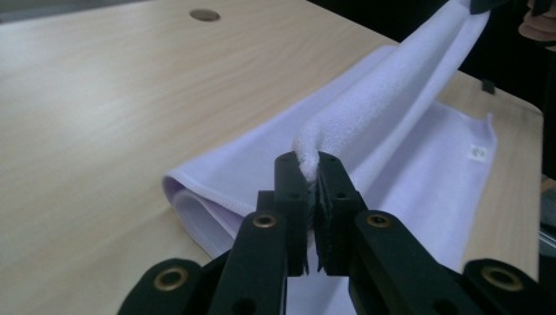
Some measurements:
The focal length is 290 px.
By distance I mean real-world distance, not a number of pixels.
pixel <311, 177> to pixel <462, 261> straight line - 219 millimeters
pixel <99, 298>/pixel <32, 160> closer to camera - pixel <99, 298>
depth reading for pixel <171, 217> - 218 millimeters
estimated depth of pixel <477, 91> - 471 millimeters
